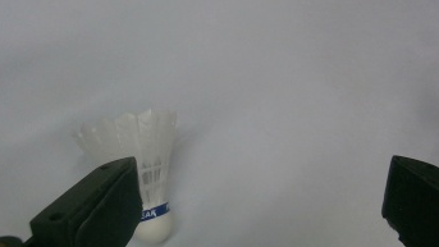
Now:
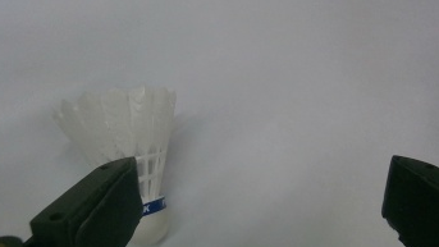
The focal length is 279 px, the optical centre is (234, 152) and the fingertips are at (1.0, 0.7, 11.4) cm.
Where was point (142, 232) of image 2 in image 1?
[147, 233]
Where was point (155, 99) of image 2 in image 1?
[159, 120]
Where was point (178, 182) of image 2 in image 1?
[179, 188]
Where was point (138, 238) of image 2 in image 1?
[143, 239]
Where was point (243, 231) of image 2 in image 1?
[238, 230]
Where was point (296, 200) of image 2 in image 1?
[286, 202]
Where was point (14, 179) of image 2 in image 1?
[37, 188]
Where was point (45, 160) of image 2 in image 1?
[63, 172]
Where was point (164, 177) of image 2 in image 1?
[167, 184]
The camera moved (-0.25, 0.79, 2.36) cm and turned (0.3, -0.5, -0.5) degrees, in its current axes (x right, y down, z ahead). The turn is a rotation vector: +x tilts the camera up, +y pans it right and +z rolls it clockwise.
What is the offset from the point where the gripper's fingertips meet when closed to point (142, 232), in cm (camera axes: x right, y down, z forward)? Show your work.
Match in image 1: (147, 233)
Lens distortion: small, but the shift is too small to rely on once the turn is undone
Depth by eye ≈ 14.3 cm
Right of the camera = (x - centre x) * depth / focal length = (142 - 234) * 14.3 / 279 = -4.7 cm
Down from the camera = (y - centre y) * depth / focal length = (232 - 152) * 14.3 / 279 = 4.1 cm
From the fingertips = (right, down, depth) - fingertips = (-4.7, 4.1, 14.3) - (1.0, 0.7, 11.4) = (-5.7, 3.4, 2.9) cm
Would the fingertips close on that exact spot? no
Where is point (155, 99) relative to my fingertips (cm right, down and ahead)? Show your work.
Match in image 1: (159, 120)
Lens distortion: small
With the camera's turn undone = (159, 120) rotated by (-0.3, 0.5, 0.5) degrees = (162, 121)
Disparity in y = 121 - 99 = 22 px
Pixels from centre = 121 - 152 = -31 px
Depth = (focal length * move down - pixels from centre * move ahead) / disparity = (279 * 0.79 - (-31) * 2.36) / 22 = (220.41 - (-73.16)) / 22 = 293.57 / 22 = 13.3 cm
Right of the camera = (x - centre x) * depth / focal length = (155 - 234) * 13.3 / 279 = -3.8 cm
Down from the camera = (y - centre y) * depth / focal length = (99 - 152) * 13.3 / 279 = -2.5 cm
From the fingertips = (right, down, depth) - fingertips = (-3.8, -2.5, 13.3) - (1.0, 0.7, 11.4) = (-4.8, -3.2, 1.9) cm
Would the fingertips close on that exact spot? no
